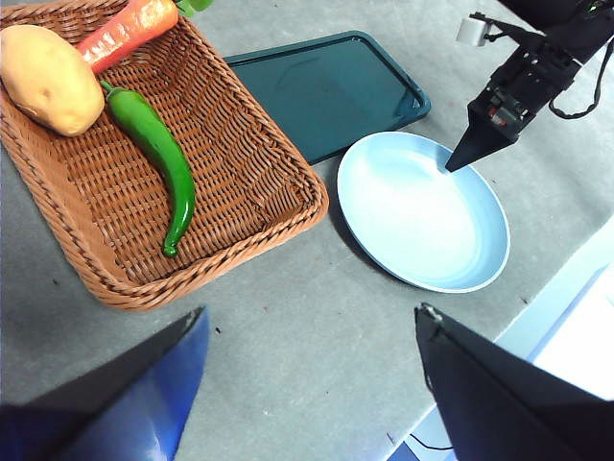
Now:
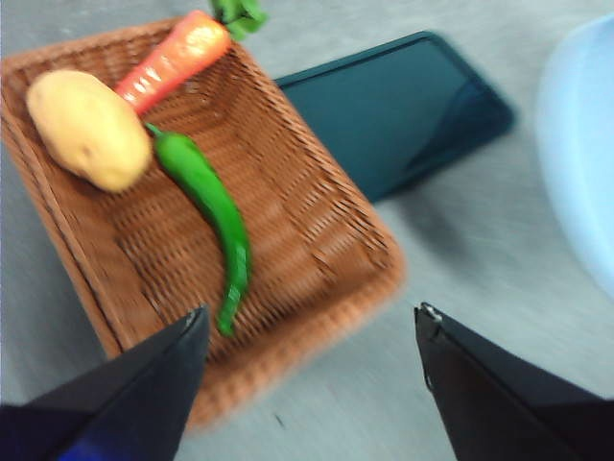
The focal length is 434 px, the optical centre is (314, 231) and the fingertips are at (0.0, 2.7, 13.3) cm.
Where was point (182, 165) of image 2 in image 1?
[133, 115]
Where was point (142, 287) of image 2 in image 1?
[93, 218]
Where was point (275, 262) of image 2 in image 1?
[216, 203]
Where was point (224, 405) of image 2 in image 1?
[168, 295]
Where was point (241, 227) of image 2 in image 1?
[186, 169]
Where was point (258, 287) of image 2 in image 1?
[201, 222]
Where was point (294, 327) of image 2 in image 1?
[232, 246]
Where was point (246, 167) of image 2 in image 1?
[190, 126]
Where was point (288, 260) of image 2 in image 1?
[227, 202]
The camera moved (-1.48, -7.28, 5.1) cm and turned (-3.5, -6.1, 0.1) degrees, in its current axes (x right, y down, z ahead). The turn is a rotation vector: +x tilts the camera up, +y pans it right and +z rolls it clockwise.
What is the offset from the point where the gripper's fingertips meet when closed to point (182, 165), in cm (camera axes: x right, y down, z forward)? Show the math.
In image 1: (133, 115)
Lens distortion: small
Without the rotation = (133, 115) rotated by (3.5, 6.1, -0.1) degrees = (182, 91)
Disparity in y = 91 − 165 = -74 px
Pixels from centre = 91 − 231 = -140 px
Depth = (focal length × move down − pixels from centre × move ahead) / disparity = (434 × (-7.28) − (-140) × 5.1) / (-74) = (-3159.52 − (-714)) / (-74) = -2445.52 / (-74) = 33.0 cm
Right of the camera = (x − centre x) × depth / focal length = (182 − 314) × 33.0 / 434 = -10.0 cm
Down from the camera = (y − centre y) × depth / focal length = (165 − 231) × 33.0 / 434 = -5.0 cm
Offset = (right, down, depth) − fingertips = (-10.0, -5.0, 33.0) − (0.0, 2.7, 13.3) = (-10.0, -7.7, 19.7) cm
Between the fingers? no
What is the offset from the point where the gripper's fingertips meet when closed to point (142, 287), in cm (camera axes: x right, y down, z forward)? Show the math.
In image 1: (93, 218)
Lens distortion: small
Without the rotation = (93, 218) rotated by (3.5, 6.1, -0.1) degrees = (148, 193)
Disparity in y = 193 − 287 = -94 px
Pixels from centre = 193 − 231 = -38 px
Depth = (focal length × move down − pixels from centre × move ahead) / disparity = (434 × (-7.28) − (-38) × 5.1) / (-94) = (-3159.52 − (-193.8)) / (-94) = -2965.72 / (-94) = 31.6 cm
Right of the camera = (x − centre x) × depth / focal length = (142 − 314) × 31.6 / 434 = -12.5 cm
Down from the camera = (y − centre y) × depth / focal length = (287 − 231) × 31.6 / 434 = 4.1 cm
Offset = (right, down, depth) − fingertips = (-12.5, 4.1, 31.6) − (0.0, 2.7, 13.3) = (-12.5, 1.4, 18.3) cm
Between the fingers? no
